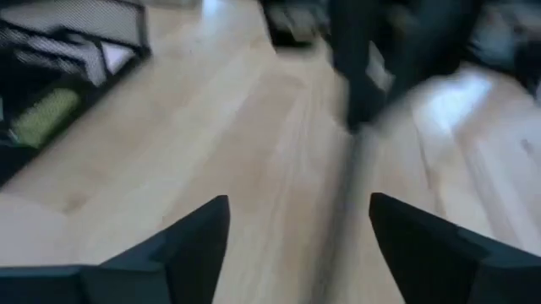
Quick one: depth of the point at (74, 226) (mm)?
It's about 155 millimetres away.
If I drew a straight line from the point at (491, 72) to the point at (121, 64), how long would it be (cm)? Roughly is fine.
Estimated: 63 centimetres.
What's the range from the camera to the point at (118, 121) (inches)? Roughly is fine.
Close to 9 inches.
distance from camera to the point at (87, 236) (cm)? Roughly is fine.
The depth is 15 centimetres.
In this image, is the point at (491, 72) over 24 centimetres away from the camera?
Yes
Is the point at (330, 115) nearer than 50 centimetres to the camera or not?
Yes
